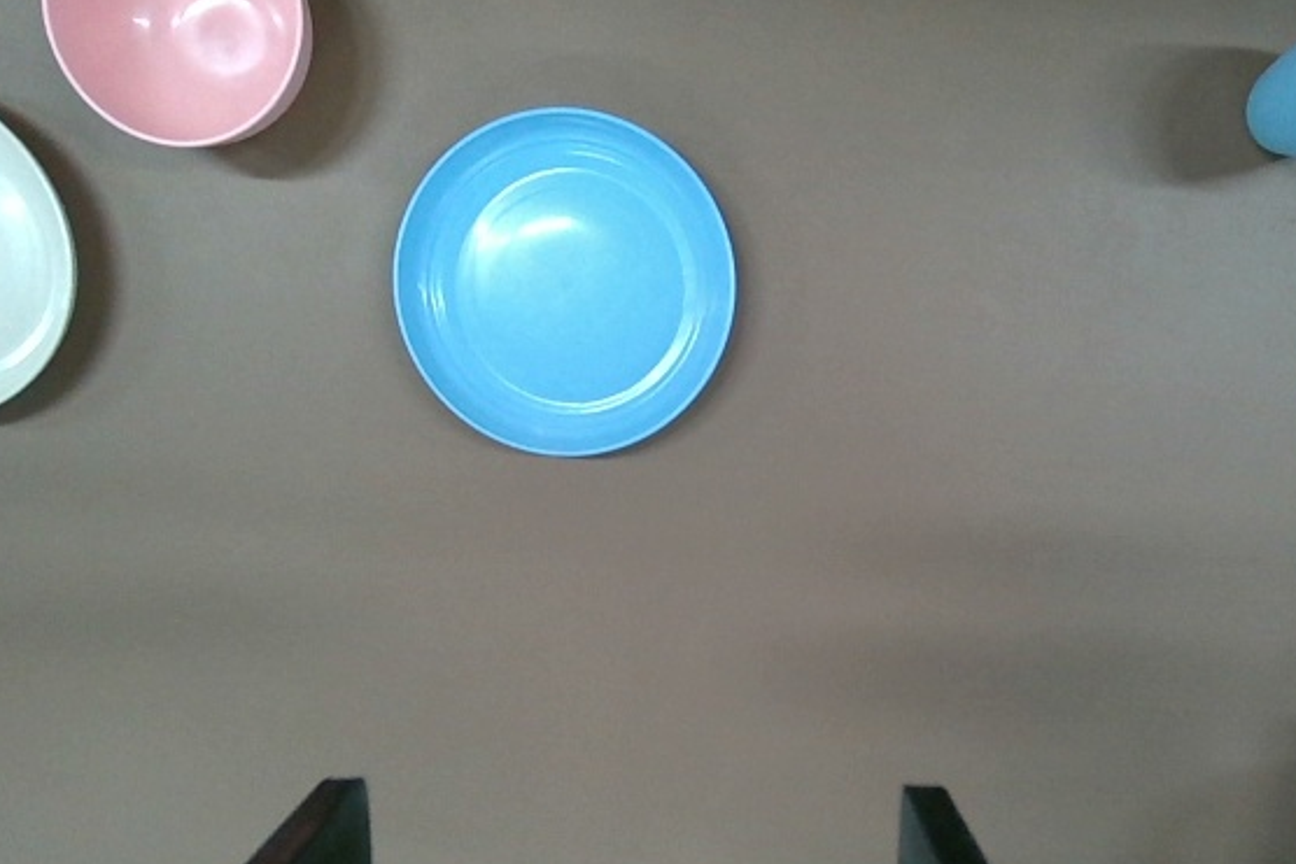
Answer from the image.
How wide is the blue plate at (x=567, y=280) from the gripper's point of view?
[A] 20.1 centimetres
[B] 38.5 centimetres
A
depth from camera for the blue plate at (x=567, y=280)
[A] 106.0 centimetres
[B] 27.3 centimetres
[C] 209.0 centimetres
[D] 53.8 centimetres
D
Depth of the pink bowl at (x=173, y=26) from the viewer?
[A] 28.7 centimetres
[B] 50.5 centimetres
B
